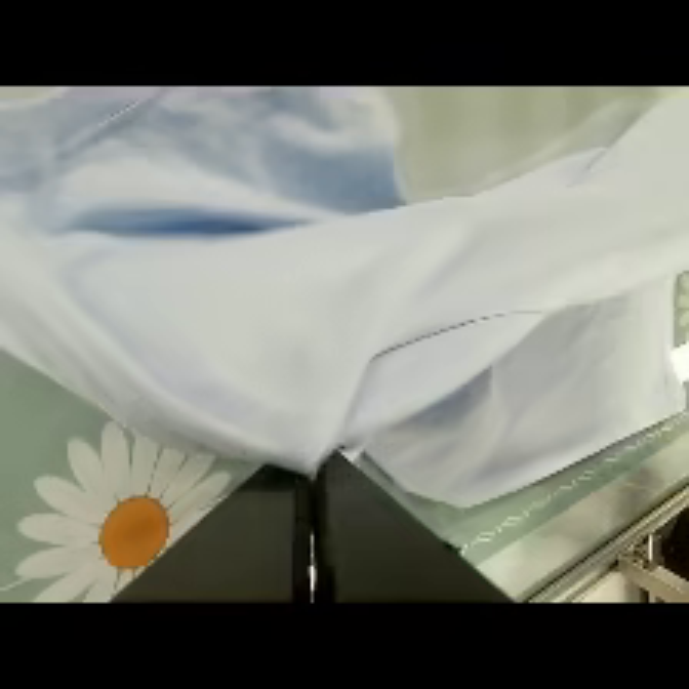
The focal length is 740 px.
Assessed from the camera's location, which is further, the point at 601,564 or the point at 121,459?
the point at 601,564

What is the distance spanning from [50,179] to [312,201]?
14.3cm

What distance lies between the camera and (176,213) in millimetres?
360

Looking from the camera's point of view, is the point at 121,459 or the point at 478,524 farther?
the point at 478,524

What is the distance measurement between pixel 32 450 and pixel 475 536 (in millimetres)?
328

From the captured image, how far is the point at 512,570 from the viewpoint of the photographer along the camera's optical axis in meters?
0.570

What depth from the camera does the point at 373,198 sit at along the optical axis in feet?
1.451

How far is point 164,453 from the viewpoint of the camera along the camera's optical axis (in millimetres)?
382

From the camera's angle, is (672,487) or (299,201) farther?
(672,487)

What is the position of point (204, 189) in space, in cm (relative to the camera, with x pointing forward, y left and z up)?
(37.1, 5.8, 8.4)

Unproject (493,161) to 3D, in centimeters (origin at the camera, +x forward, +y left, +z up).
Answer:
(50.9, -11.9, 13.4)

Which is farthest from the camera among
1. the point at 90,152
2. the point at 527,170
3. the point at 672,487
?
the point at 672,487

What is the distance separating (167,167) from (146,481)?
0.517ft

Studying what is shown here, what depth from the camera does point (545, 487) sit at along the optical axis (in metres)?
0.589

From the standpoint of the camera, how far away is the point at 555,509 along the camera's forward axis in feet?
1.970

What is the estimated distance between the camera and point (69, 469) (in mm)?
353

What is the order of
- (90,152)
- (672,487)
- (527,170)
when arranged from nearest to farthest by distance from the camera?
(90,152), (527,170), (672,487)

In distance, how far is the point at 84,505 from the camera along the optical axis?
358mm

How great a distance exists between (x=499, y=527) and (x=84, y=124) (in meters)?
0.403

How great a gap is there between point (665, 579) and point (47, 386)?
0.557 meters

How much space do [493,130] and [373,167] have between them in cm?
11.7

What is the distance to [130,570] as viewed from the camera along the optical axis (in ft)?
1.232

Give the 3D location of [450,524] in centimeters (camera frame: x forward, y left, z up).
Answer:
(52.3, -9.2, -11.9)
